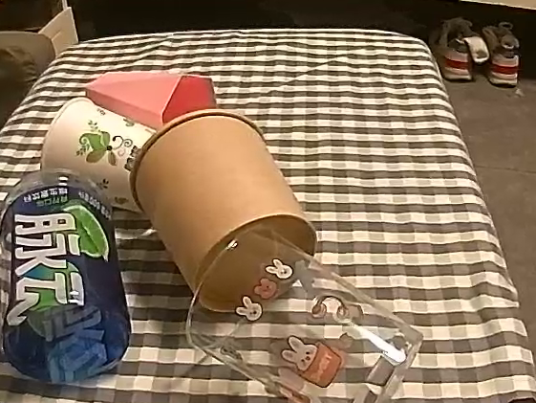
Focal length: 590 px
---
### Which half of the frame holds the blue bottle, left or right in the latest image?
left

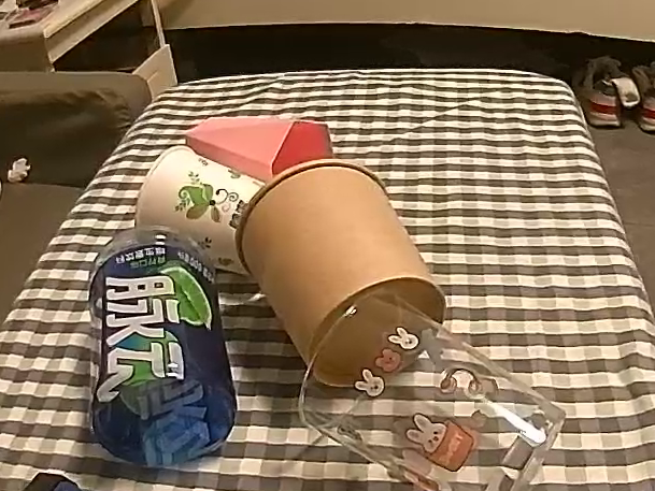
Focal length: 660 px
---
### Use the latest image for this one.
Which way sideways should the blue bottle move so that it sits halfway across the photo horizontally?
right

